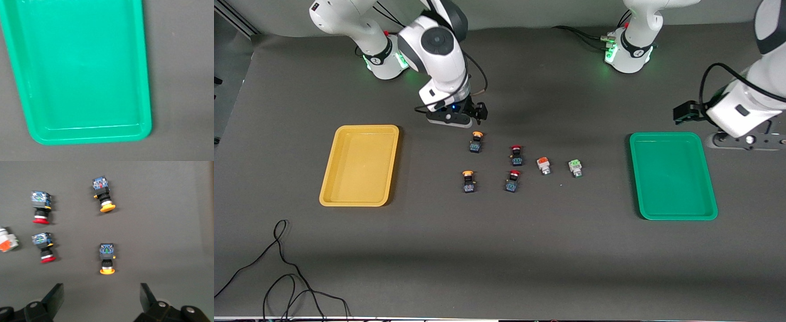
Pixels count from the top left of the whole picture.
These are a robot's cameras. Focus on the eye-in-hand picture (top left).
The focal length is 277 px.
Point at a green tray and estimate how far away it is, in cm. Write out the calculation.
Location: (79, 58)
Endpoints: (12, 65), (147, 51)
Size in the image = √((147 − 12)² + (65 − 51)²) = 136 px
Real size ≈ 26.4 cm
Depth = focal length × real size ÷ size in the image = 277 × 26.4 ÷ 136 = 53.8 cm
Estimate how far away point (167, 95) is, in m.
0.571
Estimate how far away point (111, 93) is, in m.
0.575
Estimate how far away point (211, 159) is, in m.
0.618
